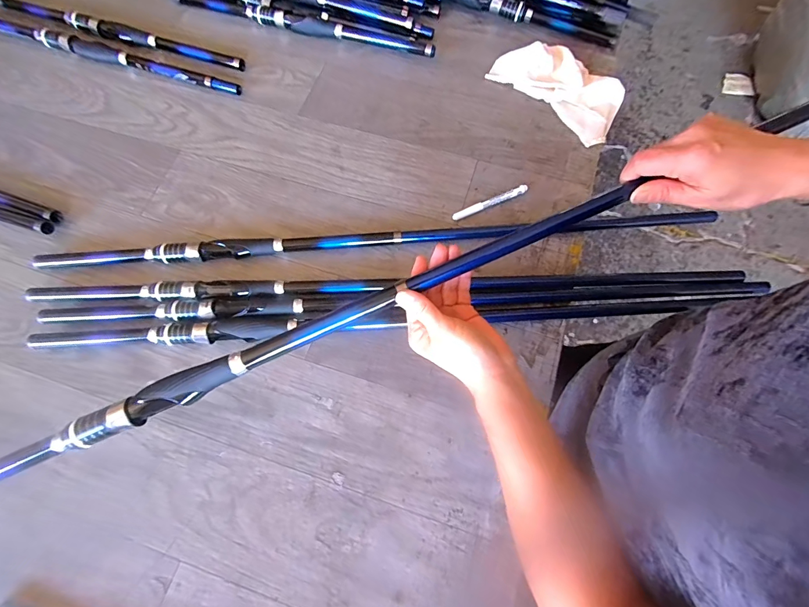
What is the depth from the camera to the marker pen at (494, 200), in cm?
55.5
